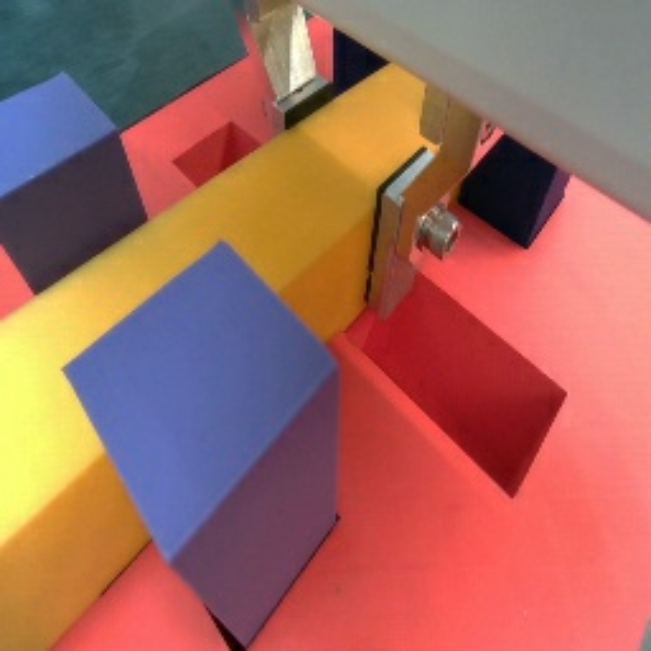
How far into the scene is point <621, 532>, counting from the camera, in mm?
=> Around 99 mm
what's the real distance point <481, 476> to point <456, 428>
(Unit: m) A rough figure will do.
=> Around 0.06 m
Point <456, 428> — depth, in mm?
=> Around 163 mm
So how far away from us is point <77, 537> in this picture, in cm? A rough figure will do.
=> Around 8 cm
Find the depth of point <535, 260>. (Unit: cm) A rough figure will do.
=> Around 14 cm
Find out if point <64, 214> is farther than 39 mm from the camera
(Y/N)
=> Y
